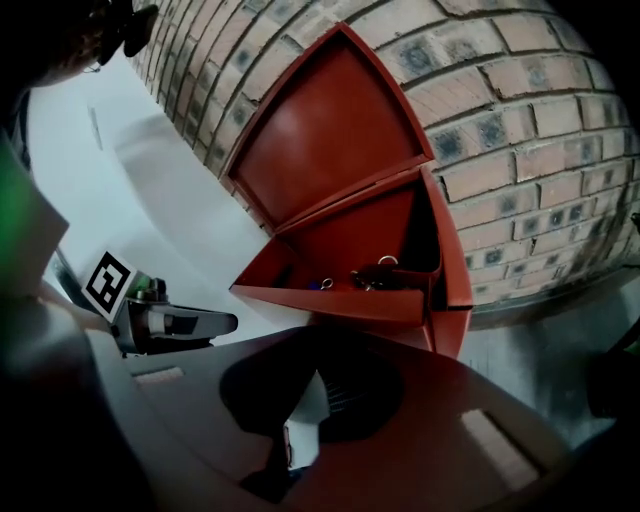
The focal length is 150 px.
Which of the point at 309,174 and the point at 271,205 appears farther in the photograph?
the point at 271,205

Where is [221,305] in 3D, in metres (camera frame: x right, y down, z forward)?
(-0.241, 0.133, 0.322)

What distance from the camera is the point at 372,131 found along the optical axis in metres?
0.154

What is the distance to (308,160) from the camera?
221mm

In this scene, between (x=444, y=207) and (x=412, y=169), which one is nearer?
(x=444, y=207)

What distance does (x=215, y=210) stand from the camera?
13.48 inches

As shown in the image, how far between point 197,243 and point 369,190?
0.384m

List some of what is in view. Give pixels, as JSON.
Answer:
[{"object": "box", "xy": [345, 301]}, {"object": "brick wall", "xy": [520, 121]}]

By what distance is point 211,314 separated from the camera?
14.5 cm

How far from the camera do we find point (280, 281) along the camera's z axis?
13.95 inches

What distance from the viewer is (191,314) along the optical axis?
0.428 feet

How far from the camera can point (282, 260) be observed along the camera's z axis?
1.213 ft

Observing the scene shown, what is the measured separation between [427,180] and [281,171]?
238mm

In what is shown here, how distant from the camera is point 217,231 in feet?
1.121

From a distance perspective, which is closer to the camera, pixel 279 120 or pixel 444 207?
pixel 444 207

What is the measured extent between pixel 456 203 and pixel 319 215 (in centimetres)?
23.4

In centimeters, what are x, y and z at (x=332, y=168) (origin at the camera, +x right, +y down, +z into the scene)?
(2.1, -12.8, 21.3)

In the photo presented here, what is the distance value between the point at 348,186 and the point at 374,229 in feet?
0.271
